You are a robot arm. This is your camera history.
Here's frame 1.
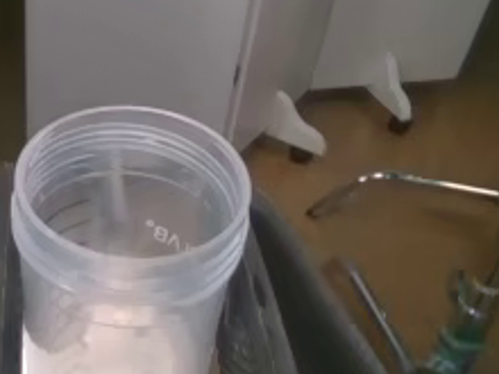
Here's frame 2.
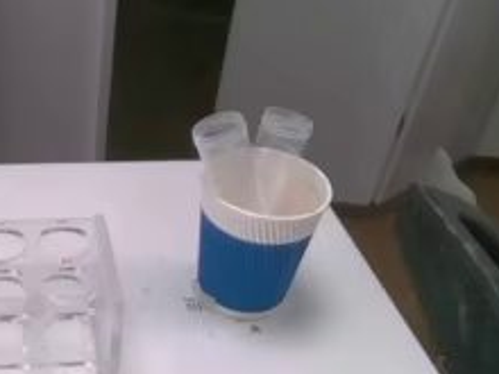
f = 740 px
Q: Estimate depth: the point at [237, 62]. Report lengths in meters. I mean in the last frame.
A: 1.61m
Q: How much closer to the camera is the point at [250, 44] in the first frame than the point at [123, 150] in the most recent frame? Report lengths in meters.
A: 0.60m
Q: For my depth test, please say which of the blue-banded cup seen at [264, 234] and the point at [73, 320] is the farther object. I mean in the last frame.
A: the blue-banded cup seen at [264, 234]
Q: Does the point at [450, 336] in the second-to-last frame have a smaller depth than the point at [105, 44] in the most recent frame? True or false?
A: true
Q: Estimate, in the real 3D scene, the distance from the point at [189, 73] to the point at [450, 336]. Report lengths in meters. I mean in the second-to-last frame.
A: 0.67m
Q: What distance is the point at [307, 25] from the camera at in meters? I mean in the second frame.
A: 1.58m
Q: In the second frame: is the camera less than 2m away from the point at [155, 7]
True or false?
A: false
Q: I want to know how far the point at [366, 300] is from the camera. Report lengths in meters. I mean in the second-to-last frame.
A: 1.24m
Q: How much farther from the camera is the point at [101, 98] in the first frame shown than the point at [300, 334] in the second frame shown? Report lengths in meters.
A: 0.88m
